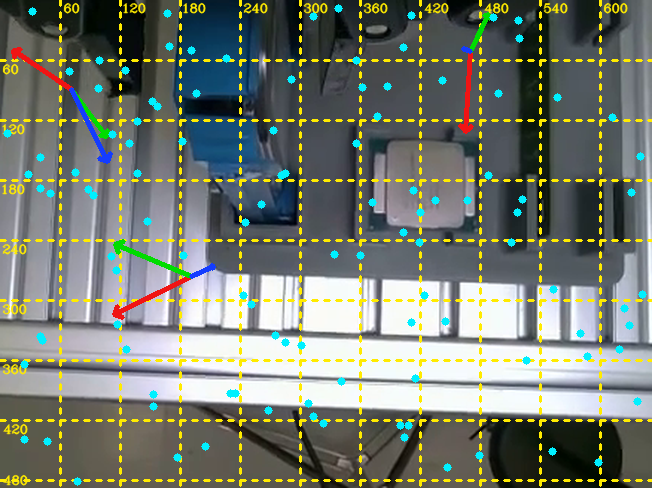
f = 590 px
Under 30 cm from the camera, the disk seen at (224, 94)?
Yes.
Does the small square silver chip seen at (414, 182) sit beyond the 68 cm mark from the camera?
No.
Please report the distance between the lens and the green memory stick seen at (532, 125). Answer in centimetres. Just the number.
29.0
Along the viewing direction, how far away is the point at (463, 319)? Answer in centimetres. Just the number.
30.5
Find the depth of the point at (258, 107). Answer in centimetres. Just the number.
15.1
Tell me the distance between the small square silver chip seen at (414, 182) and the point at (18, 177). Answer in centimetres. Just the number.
20.2
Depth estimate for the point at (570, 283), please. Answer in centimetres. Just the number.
30.3
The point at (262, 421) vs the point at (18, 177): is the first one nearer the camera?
No.
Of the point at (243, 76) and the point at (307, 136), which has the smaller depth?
point at (243, 76)
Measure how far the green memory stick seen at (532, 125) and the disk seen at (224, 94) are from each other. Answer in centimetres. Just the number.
19.3
